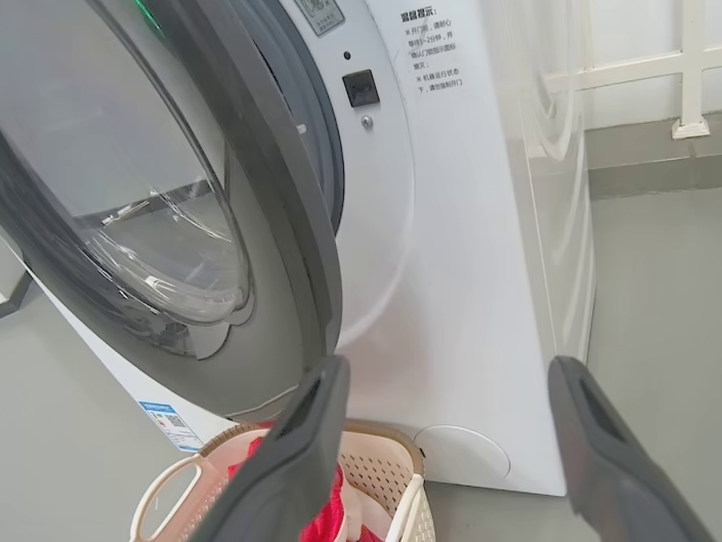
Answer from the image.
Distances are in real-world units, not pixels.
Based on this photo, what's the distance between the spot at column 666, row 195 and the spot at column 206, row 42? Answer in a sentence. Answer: The spot at column 666, row 195 and the spot at column 206, row 42 sit about 95.8 cm from each other.
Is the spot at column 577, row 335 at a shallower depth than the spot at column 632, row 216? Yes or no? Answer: yes
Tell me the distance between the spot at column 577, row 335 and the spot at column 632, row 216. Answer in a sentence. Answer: Between the spot at column 577, row 335 and the spot at column 632, row 216, the distance is 46.5 cm.
